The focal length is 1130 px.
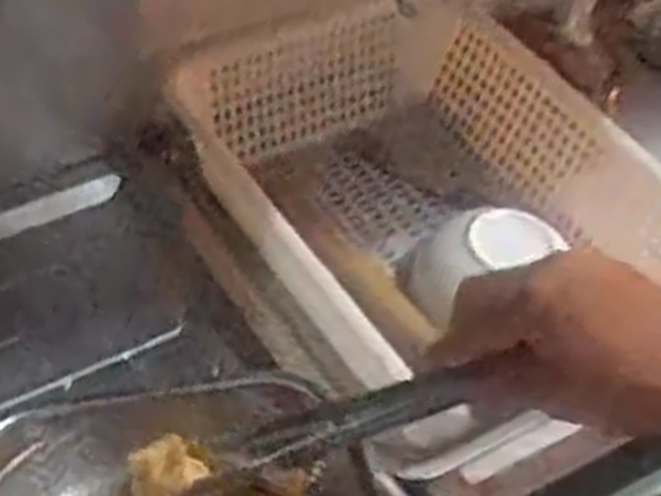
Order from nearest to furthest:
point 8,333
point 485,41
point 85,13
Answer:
point 8,333 < point 85,13 < point 485,41

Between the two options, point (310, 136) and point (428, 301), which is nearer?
point (428, 301)

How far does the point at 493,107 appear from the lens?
101.4 centimetres

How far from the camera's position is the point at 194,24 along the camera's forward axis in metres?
1.019

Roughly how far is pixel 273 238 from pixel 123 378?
0.498 feet

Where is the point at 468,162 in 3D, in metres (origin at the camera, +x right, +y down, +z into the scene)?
(0.120, -0.074, 1.023)

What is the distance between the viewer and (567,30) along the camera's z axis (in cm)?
111.9

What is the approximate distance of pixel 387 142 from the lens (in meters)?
1.049

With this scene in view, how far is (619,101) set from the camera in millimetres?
1105

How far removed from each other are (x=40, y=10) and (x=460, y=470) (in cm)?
48.6

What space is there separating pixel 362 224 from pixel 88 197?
0.760 ft

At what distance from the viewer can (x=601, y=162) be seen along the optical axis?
0.941m

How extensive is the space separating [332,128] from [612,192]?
0.253 meters

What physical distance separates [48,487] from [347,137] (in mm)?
454

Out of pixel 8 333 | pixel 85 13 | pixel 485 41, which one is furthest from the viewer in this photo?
pixel 485 41

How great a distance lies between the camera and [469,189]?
1.017 meters

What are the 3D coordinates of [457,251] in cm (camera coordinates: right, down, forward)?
(9.7, 0.3, 88.8)

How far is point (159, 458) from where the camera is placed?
2.005 ft

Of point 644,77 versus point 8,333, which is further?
point 644,77

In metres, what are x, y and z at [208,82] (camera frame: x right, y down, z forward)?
(-0.102, -0.138, 0.947)

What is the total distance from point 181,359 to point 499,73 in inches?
15.36

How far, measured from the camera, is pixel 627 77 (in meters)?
1.110

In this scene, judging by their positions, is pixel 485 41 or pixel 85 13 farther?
pixel 485 41
